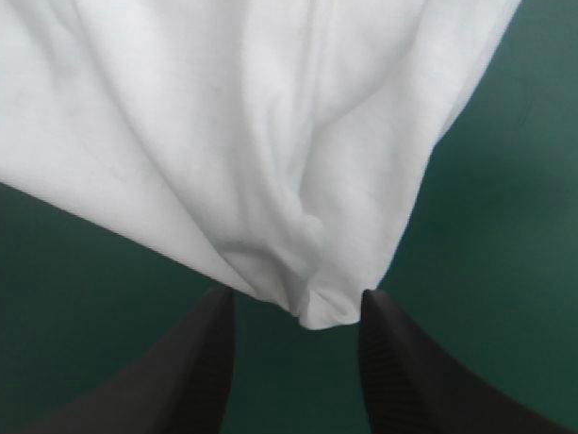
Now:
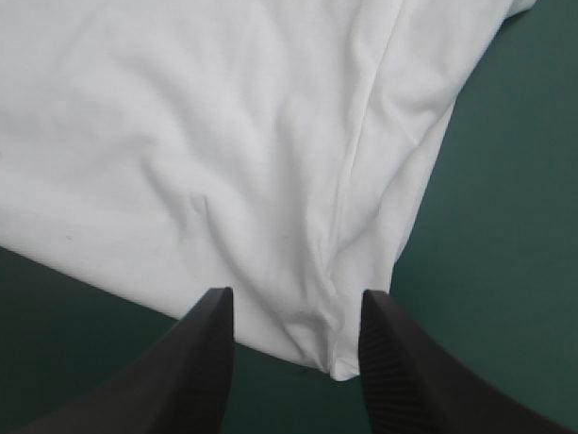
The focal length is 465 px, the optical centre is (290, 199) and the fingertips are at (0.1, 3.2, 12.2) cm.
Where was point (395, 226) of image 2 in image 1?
[447, 73]
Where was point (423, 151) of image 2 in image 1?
out of view
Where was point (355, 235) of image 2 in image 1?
[357, 96]
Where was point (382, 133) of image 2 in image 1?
out of view
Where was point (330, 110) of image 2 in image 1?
out of view
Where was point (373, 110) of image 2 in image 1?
out of view
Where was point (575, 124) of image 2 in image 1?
out of view
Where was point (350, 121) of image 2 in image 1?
out of view
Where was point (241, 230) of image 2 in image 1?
[142, 71]
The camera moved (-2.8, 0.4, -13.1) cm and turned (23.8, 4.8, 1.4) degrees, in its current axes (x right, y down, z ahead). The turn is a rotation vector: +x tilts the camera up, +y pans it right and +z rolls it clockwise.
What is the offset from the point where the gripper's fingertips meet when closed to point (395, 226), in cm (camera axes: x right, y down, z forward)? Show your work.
In image 1: (447, 73)
Lens distortion: small
Without the rotation = (447, 73) rotated by (-23.8, -4.8, -1.4) degrees = (400, 267)
Parallax in y = 267 - 226 = 41 px
Pixels from centre = 267 - 199 = 68 px
Depth = (focal length * move down - pixels from centre * move ahead) / parallax = (465 * 0.4 - 68 * (-13.1)) / 41 = (186 - (-890.8)) / 41 = 1076.8 / 41 = 26.3 cm
Right of the camera = (x - centre x) * depth / focal length = (395 - 290) * 26.3 / 465 = 5.9 cm
Down from the camera = (y - centre y) * depth / focal length = (226 - 199) * 26.3 / 465 = 1.5 cm
From the fingertips = (right, down, depth) - fingertips = (5.9, 1.5, 26.3) - (0.1, 3.2, 12.2) = (5.8, -1.7, 14.1) cm
Would the fingertips close on that exact spot? no
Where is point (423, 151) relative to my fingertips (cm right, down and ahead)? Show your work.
In image 1: out of view, so can't triangulate
Depth: about 26.2 cm
Right of the camera = (x - centre x) * depth / focal length = (423 - 290) * 26.2 / 465 = 7.5 cm
Down from the camera = (y - centre y) * depth / focal length = (151 - 199) * 26.2 / 465 = -2.7 cm
From the fingertips = (right, down, depth) - fingertips = (7.5, -2.7, 26.2) - (0.1, 3.2, 12.2) = (7.4, -5.9, 14.0) cm
Would the fingertips close on that exact spot? no
